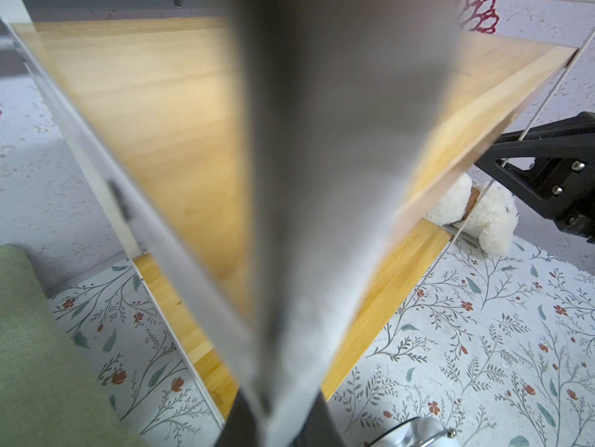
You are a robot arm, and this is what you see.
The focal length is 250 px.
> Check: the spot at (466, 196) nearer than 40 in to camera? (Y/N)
Y
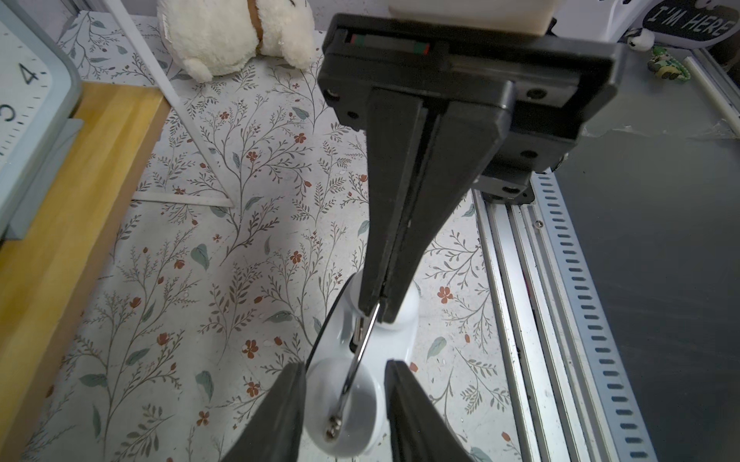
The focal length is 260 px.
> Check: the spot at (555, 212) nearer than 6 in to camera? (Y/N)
N
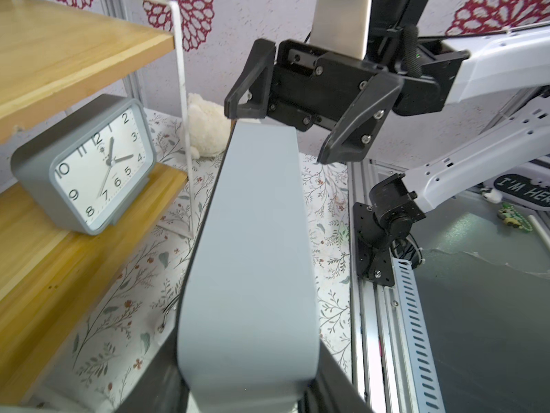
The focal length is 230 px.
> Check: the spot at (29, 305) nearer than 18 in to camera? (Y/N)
Y
